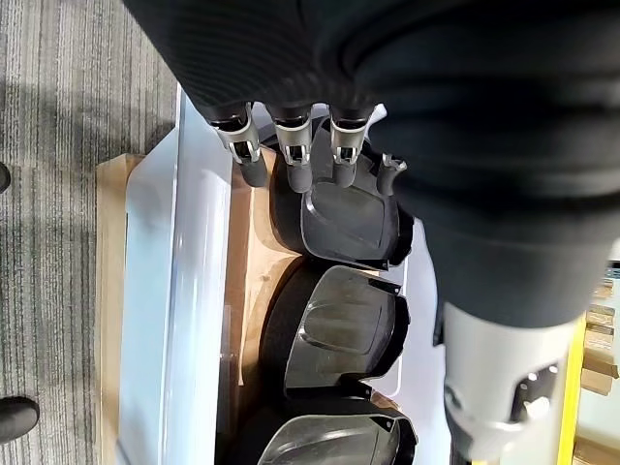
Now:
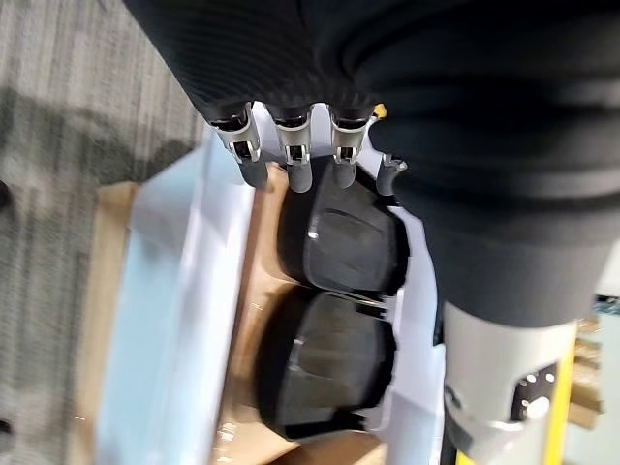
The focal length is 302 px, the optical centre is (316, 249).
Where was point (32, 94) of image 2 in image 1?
[21, 71]
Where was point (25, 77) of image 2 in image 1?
[13, 53]
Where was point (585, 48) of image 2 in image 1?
on the gripper
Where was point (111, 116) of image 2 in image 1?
[104, 91]
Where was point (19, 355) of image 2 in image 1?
[35, 334]
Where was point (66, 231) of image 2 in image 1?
[69, 210]
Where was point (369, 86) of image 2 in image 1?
on the gripper
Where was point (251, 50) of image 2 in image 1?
on the gripper
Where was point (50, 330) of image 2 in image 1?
[63, 309]
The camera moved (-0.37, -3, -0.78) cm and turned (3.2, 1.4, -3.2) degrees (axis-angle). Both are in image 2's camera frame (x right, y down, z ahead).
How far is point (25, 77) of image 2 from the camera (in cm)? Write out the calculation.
Match in image 1: (13, 53)
Lens distortion: too large to triangulate
Depth ≈ 47.2 cm
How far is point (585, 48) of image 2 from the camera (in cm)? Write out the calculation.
Match in image 1: it moves with the camera, so can't triangulate
Depth ≈ 3.8 cm
